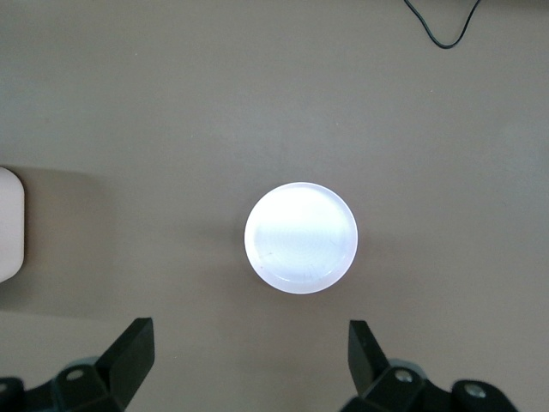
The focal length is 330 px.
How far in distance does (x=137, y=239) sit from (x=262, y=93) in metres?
0.326

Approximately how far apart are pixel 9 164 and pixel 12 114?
0.085 metres

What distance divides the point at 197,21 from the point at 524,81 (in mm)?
537

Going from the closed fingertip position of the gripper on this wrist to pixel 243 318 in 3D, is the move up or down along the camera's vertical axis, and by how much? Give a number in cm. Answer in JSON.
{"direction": "down", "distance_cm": 13.4}

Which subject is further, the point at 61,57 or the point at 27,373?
the point at 27,373

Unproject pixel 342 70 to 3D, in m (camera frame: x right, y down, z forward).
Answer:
(0.107, -0.222, 0.537)

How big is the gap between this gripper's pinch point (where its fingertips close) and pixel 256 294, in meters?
0.420

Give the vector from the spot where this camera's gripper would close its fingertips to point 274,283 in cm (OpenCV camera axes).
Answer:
(0.6, 6.8, 39.4)

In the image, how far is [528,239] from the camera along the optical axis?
54.9cm

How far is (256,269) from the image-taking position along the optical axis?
1.818 feet

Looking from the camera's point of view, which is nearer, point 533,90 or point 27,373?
point 533,90

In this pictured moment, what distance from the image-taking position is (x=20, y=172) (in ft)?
1.866

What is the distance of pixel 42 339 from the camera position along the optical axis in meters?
0.592

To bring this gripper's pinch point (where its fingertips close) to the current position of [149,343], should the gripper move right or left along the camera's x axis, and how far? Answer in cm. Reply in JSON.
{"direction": "left", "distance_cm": 4.5}

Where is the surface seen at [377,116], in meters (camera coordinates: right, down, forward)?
(0.165, -0.149, 0.541)

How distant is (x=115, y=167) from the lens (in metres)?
0.563

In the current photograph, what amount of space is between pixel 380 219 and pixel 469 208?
0.489 ft

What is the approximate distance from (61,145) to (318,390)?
616mm

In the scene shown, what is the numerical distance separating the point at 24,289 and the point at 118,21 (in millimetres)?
493

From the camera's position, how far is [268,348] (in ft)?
1.901

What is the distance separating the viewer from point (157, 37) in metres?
0.543

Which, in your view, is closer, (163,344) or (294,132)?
(294,132)

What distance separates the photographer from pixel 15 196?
54.1 cm

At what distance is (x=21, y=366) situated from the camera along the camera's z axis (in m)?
0.597

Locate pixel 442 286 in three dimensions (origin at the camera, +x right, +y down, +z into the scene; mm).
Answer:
(281, 134, 560)
